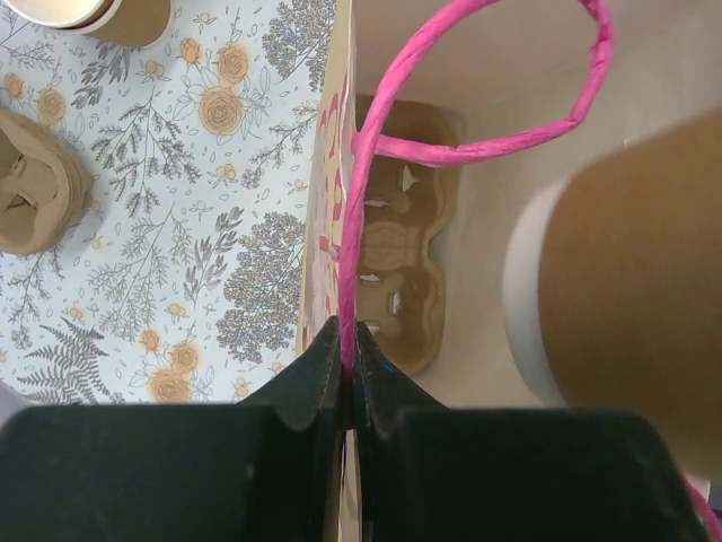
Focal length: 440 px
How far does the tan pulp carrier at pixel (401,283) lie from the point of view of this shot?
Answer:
37.5cm
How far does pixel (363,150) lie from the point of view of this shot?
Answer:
10.7cm
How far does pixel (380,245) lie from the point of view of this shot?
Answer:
37.3cm
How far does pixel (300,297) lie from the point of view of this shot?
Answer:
40.0cm
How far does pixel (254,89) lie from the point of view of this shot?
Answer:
38.0cm
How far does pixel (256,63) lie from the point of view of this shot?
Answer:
37.5cm
